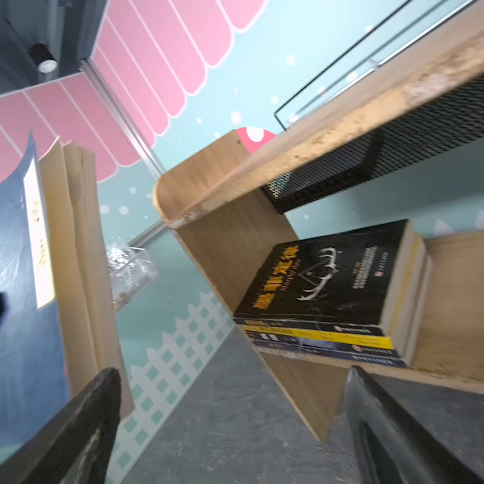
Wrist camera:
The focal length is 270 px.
<question>Would you say the claw sits to the left of the yellow label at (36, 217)?</question>
<answer>No</answer>
<question>In the photo, does the blue book need to be moved right or left to come in line with the stationary gripper?</question>
<answer>right</answer>
<question>Is the yellow label down or up from the blue book as it appears in the image?</question>
<answer>up</answer>
